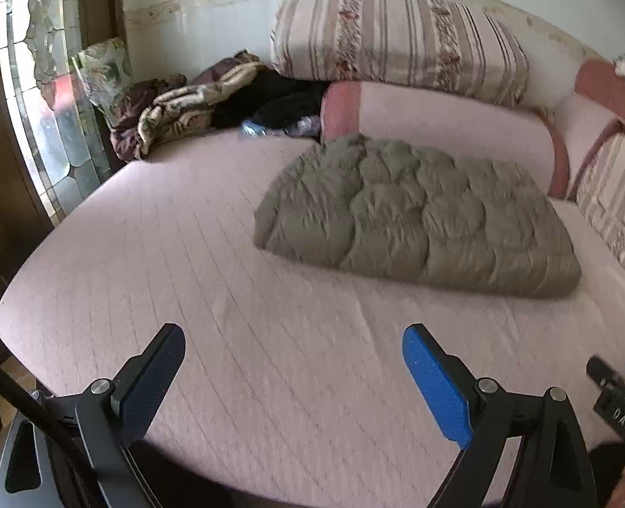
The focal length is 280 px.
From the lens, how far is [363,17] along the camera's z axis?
562 millimetres

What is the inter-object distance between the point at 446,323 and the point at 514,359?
0.113 meters

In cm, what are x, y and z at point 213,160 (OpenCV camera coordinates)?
(-24.6, -23.5, 64.3)

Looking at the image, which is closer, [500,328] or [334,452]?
[334,452]

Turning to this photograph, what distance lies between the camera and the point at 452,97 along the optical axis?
24.61 inches

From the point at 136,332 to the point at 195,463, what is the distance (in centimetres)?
16.6

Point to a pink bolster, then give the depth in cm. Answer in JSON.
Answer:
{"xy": [443, 124], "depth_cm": 63.3}

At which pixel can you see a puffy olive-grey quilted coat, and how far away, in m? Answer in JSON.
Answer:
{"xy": [420, 216], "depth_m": 0.352}

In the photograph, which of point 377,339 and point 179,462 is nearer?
point 179,462

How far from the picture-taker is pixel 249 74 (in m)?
0.737

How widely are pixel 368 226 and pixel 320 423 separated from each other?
236mm

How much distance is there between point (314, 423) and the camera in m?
0.234

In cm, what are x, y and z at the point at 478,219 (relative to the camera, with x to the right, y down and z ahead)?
(23.9, -4.8, 34.9)

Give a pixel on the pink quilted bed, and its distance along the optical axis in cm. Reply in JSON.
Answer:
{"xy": [214, 289], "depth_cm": 34.0}

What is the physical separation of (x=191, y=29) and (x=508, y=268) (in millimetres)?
1230

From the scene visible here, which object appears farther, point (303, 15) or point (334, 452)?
point (303, 15)

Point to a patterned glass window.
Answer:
(45, 92)

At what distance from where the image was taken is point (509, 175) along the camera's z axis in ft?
1.485

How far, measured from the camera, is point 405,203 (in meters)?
0.360

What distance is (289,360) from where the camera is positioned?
286mm

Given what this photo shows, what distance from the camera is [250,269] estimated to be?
373 millimetres
